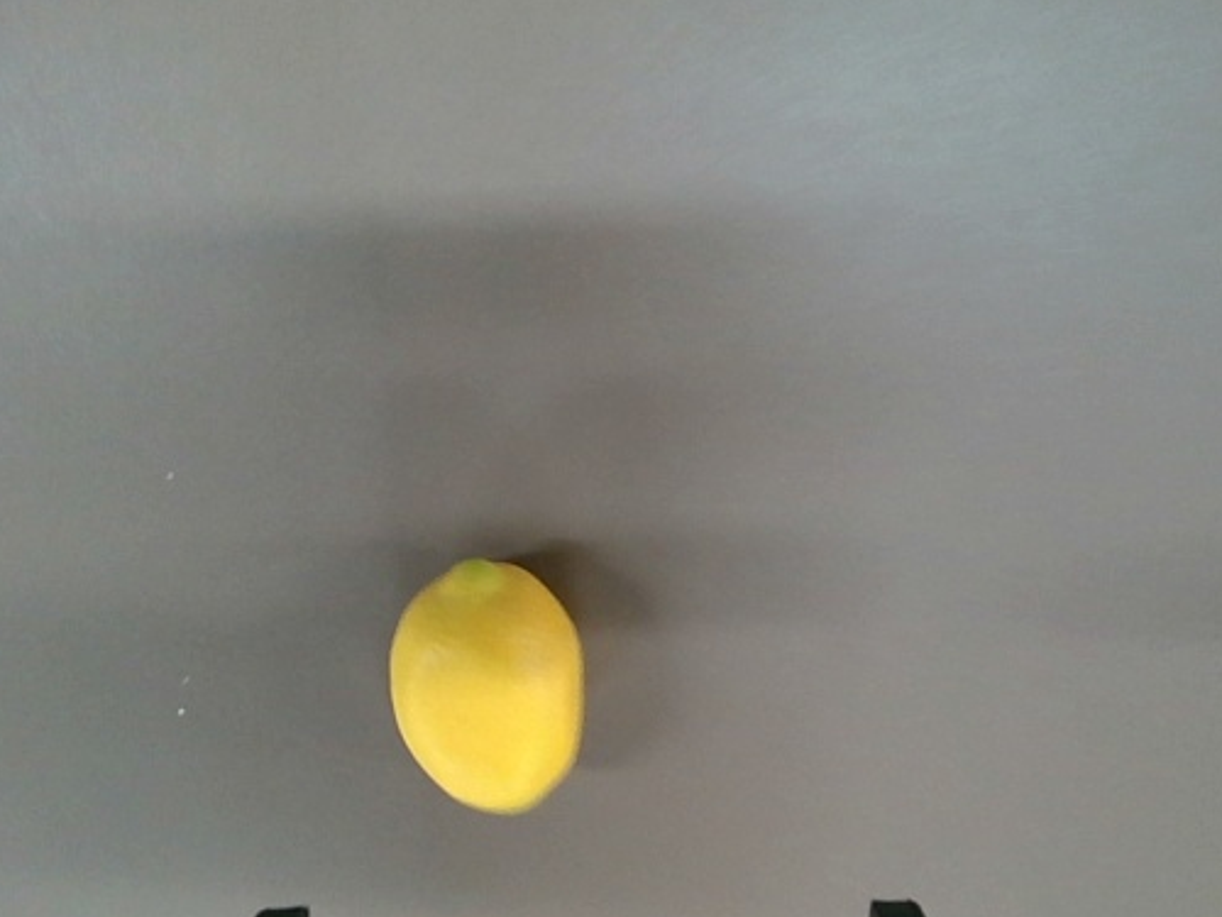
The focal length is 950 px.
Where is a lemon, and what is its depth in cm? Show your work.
Position in the image: (487, 651)
Edges: (486, 561), (486, 810)
Size in pixels = 810 - 561 = 249 px
True size ≈ 8.5 cm
Distance from the camera = focal length · true size / size in pixels = 950 · 8.5 / 249 = 32.4 cm
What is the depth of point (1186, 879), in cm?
36.4
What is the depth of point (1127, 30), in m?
0.263
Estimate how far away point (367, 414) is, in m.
0.325
